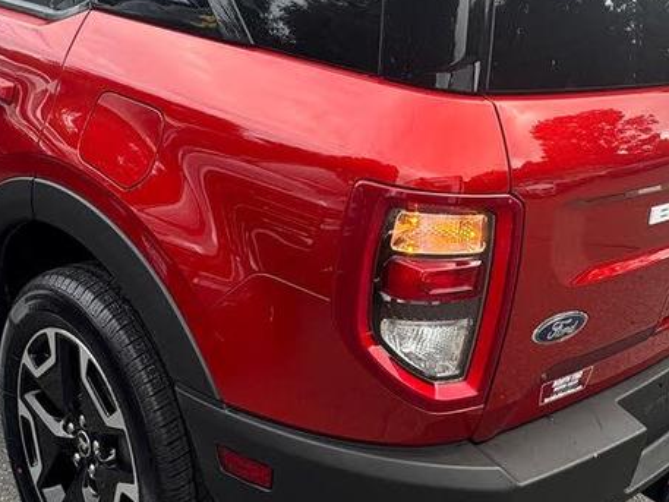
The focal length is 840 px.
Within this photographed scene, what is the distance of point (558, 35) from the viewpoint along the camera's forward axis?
4.81 feet

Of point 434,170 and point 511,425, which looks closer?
point 434,170

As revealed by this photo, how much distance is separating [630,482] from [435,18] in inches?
41.5

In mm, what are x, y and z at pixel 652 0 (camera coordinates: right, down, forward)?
(625, -493, 1636)

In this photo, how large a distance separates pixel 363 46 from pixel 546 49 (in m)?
0.32

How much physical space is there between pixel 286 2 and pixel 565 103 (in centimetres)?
54

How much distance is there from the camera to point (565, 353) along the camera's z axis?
1.60 meters

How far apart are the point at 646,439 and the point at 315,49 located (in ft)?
3.55

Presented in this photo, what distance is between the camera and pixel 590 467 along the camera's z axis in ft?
5.31

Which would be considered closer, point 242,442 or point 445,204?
point 445,204

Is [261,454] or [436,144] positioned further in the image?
[261,454]

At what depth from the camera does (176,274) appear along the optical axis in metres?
1.58

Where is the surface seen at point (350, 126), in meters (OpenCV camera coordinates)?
(0.03, -0.20, 1.36)

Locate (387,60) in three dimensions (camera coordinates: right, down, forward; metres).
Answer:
(0.09, -0.32, 1.39)

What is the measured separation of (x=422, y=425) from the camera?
1.46m

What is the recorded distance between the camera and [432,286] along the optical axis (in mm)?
1363

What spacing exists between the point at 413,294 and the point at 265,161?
339mm

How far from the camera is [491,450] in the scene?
1543 mm

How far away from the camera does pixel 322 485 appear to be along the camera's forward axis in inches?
59.7

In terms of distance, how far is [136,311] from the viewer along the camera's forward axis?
1.73 m

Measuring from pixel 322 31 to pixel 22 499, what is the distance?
59.4 inches
